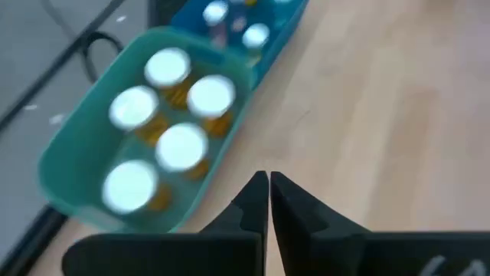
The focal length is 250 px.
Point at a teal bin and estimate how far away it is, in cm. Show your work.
Position in the image: (89, 146)
Edge pixels: (97, 225), (194, 37)
Size in pixels = √((194 − 97)² + (225 − 37)²) = 212 px
True size ≈ 20.6 cm
Depth = focal length × true size ÷ size in pixels = 250 × 20.6 ÷ 212 = 24.3 cm
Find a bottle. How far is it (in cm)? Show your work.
Position in the image: (167, 67)
Edge pixels: (168, 48), (168, 102)
Size in pixels = 102 − 48 = 54 px
True size ≈ 5.9 cm
Depth = focal length × true size ÷ size in pixels = 250 × 5.9 ÷ 54 = 27.3 cm
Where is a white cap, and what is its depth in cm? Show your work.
Position in the image: (211, 92)
Edge pixels: (187, 96), (234, 96)
Size in pixels = 234 − 187 = 47 px
True size ≈ 4.8 cm
Depth = focal length × true size ÷ size in pixels = 250 × 4.8 ÷ 47 = 25.5 cm
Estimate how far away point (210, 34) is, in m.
0.337
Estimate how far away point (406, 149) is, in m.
0.306
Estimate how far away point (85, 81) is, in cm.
132.8
